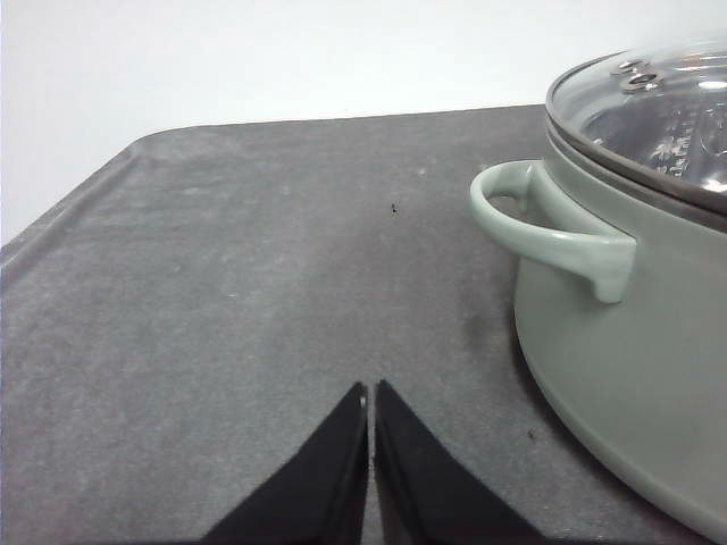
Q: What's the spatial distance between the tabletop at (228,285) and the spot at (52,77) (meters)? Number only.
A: 0.532
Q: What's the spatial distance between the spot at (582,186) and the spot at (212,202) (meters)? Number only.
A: 0.414
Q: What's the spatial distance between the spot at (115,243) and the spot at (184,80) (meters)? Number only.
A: 0.338
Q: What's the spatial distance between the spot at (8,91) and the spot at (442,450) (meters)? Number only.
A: 0.858
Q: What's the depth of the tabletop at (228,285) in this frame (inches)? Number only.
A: 15.4
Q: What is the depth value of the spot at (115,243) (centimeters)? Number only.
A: 45.9
